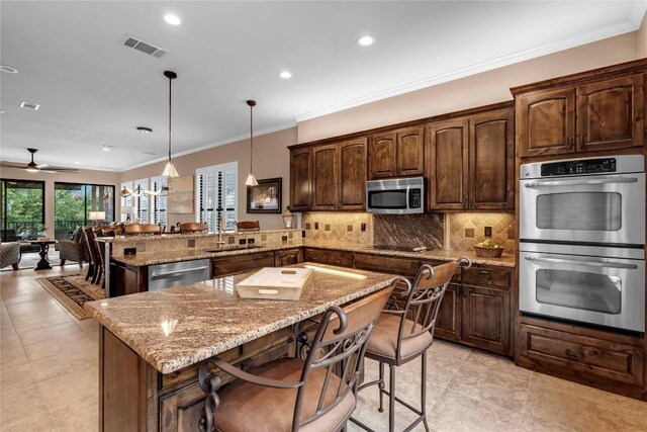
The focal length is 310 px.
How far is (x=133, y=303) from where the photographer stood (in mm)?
1428

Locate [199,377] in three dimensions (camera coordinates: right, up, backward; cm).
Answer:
(-41, -54, -103)

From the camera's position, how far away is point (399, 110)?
13.8ft

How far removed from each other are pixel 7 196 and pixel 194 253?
32.8 feet

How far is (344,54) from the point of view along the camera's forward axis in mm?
3254

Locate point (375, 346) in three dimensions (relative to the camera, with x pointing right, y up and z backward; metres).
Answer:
(0.28, -0.70, -1.66)

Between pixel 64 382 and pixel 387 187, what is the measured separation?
3.60 metres

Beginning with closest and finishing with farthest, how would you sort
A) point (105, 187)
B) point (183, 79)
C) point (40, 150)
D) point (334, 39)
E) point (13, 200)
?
point (334, 39)
point (183, 79)
point (40, 150)
point (13, 200)
point (105, 187)

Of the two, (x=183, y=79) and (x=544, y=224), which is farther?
(x=183, y=79)

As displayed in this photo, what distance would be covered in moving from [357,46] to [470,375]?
320 centimetres

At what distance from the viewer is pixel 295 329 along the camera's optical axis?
148 centimetres

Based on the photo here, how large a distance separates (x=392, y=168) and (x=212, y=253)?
236cm

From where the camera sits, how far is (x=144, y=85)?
4016 millimetres

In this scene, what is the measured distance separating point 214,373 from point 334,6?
106 inches

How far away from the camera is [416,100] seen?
4.06m

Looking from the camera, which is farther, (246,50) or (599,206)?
(246,50)

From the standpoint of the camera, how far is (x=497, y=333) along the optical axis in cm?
286

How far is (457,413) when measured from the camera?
2.12 meters

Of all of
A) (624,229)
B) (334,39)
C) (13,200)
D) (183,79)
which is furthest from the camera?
(13,200)

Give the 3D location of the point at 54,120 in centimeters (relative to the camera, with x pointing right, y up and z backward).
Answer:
(-483, 170, -557)

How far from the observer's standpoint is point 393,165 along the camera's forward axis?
388 cm

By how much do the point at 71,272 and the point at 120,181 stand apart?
215 inches
